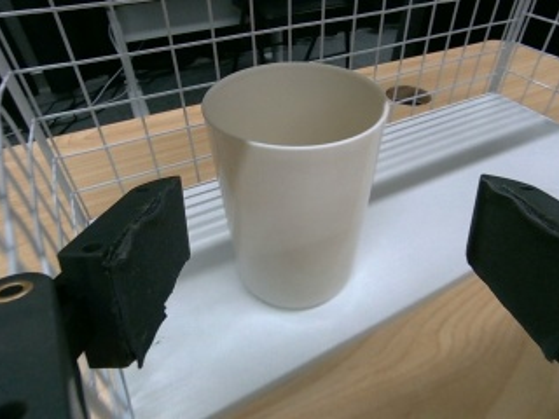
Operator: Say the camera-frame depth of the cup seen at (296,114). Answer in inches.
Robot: 7.4 inches
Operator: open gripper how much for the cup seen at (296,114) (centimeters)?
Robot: 6.4 centimeters
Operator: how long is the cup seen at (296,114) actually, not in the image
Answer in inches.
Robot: 4.6 inches
